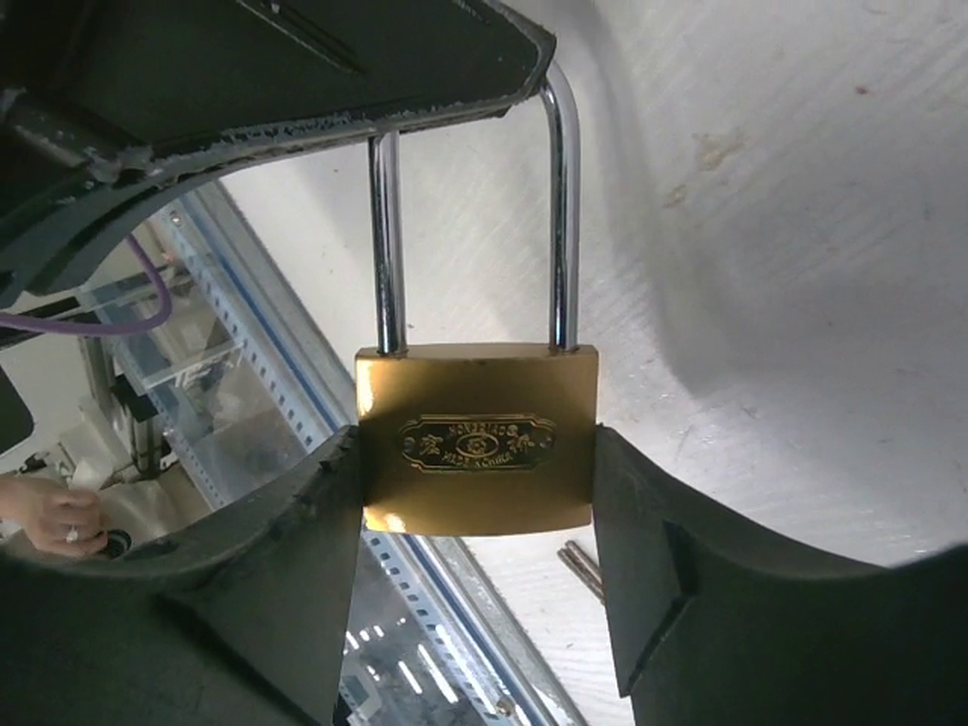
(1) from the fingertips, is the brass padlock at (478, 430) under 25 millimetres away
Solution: yes
